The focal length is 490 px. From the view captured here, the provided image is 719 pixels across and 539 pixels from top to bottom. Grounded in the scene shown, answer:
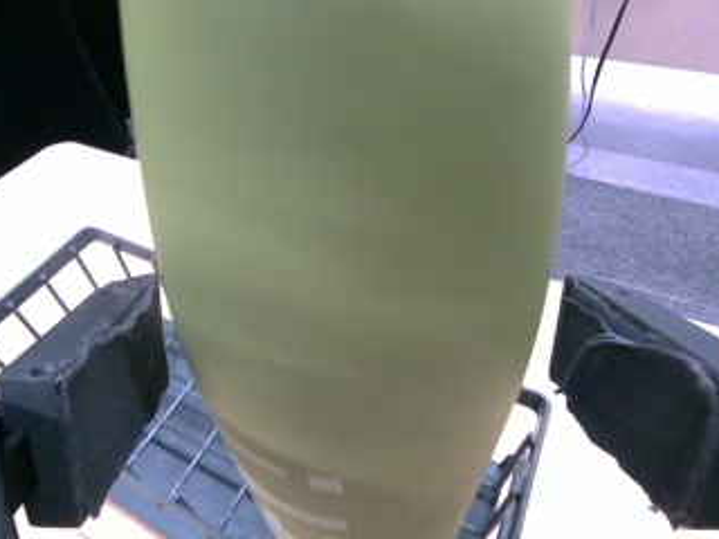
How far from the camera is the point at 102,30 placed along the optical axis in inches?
47.88

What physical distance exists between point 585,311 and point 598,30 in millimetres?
1461

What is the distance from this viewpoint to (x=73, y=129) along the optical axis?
1204mm

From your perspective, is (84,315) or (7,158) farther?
(7,158)

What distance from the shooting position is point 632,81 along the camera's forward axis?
145.0 centimetres

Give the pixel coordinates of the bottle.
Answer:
(349, 225)

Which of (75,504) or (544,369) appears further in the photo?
(544,369)

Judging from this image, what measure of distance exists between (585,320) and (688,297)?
1.375 meters

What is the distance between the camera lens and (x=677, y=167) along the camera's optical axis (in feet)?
5.221

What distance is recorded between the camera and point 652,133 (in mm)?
1586

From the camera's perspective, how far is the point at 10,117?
103.9cm

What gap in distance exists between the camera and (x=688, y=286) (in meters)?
1.262

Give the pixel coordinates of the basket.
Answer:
(23, 315)

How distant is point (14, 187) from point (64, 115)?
89.2 centimetres

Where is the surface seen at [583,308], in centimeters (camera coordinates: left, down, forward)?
(-3.9, 0.7, 9.0)

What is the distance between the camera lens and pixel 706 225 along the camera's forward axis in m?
1.406

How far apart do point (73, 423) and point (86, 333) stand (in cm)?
1.4

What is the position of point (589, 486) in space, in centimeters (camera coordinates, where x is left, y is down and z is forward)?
(-11.5, 10.9, 25.5)

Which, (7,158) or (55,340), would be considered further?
(7,158)
